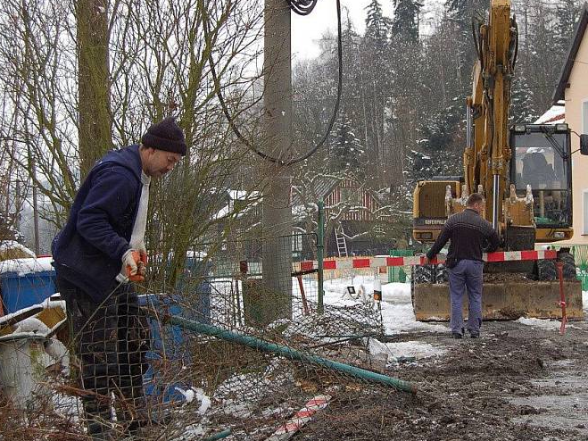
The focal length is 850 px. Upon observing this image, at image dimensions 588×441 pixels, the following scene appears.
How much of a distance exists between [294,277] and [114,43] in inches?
192

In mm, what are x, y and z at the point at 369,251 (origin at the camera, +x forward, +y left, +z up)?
(46033, -4121, -1672)

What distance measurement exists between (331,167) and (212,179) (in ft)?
123

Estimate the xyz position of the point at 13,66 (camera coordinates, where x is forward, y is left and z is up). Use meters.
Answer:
(7.23, 2.36, 1.30)

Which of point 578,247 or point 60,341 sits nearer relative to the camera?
point 60,341

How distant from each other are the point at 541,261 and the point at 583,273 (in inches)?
287

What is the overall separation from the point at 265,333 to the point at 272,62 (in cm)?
373

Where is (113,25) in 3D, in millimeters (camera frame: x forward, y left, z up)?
(7496, 1581, 1712)

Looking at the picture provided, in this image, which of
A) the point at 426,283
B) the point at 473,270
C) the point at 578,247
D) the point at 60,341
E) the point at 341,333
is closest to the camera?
the point at 60,341

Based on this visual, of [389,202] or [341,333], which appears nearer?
[341,333]

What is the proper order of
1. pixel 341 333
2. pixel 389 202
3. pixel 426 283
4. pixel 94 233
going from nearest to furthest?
1. pixel 94 233
2. pixel 341 333
3. pixel 426 283
4. pixel 389 202

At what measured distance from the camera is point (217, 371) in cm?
511

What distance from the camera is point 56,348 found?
597 cm

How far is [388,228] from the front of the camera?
4158 cm

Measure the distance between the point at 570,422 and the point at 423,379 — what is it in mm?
1789

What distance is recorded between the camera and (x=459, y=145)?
4527 cm

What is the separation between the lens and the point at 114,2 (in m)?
7.51

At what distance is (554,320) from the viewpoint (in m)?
13.3

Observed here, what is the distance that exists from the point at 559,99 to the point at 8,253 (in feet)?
93.8

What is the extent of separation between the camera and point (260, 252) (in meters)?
9.50

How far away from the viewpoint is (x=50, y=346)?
594 centimetres

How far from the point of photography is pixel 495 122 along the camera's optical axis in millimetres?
13689
